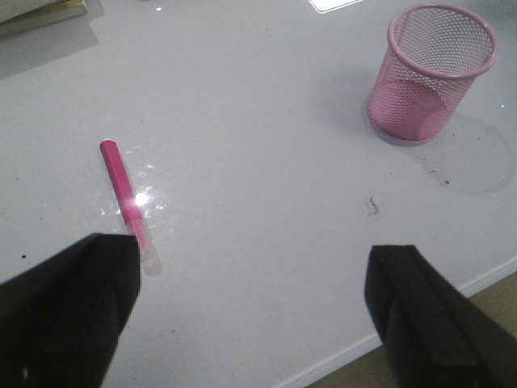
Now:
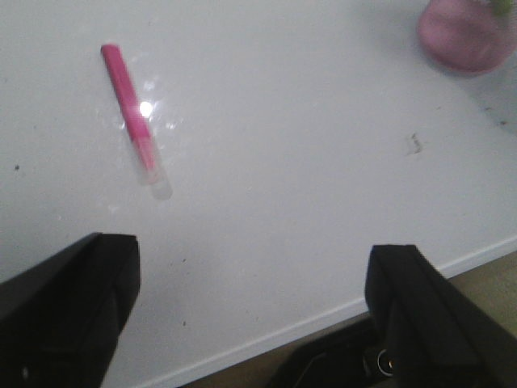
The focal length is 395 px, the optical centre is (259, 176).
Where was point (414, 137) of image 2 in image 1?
[372, 201]
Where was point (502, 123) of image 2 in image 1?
[446, 182]
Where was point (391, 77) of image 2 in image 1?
[347, 150]
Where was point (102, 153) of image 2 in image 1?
hidden
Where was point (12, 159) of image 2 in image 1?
[19, 249]
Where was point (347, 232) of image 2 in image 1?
[321, 290]
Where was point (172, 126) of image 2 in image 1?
[161, 207]
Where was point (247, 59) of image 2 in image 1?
[224, 145]
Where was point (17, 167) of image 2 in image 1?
[23, 256]
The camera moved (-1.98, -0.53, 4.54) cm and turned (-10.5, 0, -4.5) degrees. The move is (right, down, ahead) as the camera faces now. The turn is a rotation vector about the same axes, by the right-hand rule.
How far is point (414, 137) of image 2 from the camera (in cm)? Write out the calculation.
In image 1: (372, 201)
Lens distortion: small
With the camera's turn undone = (372, 201) rotated by (10.5, 0, 4.5) degrees = (373, 137)
Shift in x = 373 − 414 = -41 px
Pixels from centre = 373 − 259 = 114 px
Depth = (focal length × move right − pixels from centre × move ahead) / shift = (395 × (-1.98) − 114 × 4.54) / (-41) = (-782.1 − 517.56) / (-41) = -1299.66 / (-41) = 31.7 cm
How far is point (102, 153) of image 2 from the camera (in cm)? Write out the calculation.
In image 1: hidden, so can't triangulate
Depth by eye ≈ 31.8 cm
